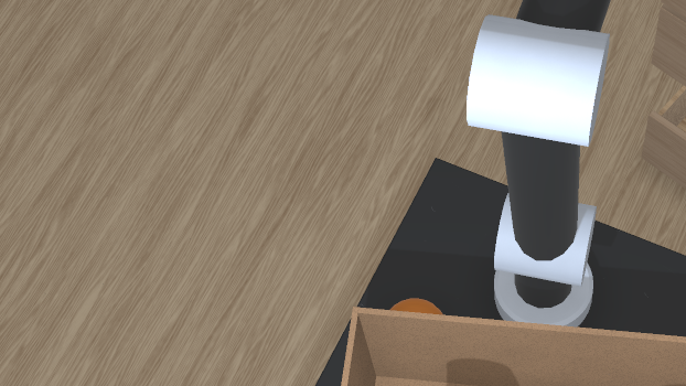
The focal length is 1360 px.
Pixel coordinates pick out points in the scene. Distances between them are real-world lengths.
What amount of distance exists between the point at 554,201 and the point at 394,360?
305mm

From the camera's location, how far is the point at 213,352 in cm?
235.2

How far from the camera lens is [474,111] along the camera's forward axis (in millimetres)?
869

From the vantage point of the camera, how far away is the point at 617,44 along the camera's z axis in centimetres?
253.3

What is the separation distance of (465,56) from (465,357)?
1.382m

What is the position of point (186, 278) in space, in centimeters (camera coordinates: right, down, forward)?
(-27.6, 15.1, 242.0)

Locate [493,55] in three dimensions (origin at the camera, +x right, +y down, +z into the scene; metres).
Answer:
(0.094, -0.086, 0.853)

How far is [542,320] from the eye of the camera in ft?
4.265

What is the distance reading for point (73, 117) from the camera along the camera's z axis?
259.9cm

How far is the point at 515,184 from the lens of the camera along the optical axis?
3.362 feet

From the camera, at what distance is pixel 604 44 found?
850 millimetres

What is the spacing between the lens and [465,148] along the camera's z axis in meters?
2.472

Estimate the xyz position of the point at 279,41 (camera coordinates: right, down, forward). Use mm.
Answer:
(-121, -291, 2623)

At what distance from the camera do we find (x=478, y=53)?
85.5 cm
